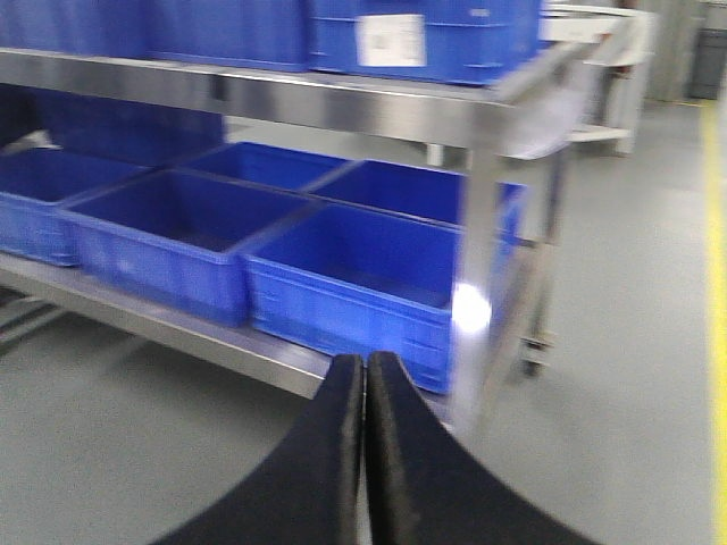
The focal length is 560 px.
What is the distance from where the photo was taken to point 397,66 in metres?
0.857

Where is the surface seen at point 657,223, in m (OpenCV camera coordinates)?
(1.337, -0.148, 2.546)

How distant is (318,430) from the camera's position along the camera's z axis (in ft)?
0.280

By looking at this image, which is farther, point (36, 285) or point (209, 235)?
point (209, 235)

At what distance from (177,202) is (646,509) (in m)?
1.314

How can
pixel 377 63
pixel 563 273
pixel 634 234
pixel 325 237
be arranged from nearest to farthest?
pixel 377 63, pixel 325 237, pixel 563 273, pixel 634 234

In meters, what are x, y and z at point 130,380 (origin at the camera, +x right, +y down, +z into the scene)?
(-0.637, 0.347, 1.564)

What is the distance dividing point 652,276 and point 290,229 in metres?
1.566

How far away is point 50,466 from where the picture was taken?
128.9 centimetres

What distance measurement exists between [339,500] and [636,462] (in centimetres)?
146.2

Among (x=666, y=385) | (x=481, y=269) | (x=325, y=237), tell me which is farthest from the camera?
(x=666, y=385)

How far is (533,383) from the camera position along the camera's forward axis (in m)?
1.552

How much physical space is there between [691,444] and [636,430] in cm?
12.1

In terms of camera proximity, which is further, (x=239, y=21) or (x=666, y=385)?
(x=666, y=385)

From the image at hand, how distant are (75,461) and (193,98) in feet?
3.110

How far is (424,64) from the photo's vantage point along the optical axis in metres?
0.838

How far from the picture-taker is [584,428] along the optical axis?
1401 mm

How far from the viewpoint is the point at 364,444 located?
0.347 feet

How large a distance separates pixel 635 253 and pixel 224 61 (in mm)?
1895

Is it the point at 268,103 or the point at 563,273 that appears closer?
the point at 268,103

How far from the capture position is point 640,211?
266.5cm

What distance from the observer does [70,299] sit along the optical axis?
1.235 metres

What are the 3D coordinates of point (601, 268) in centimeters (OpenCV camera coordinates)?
(92.1, 4.9, 215.5)
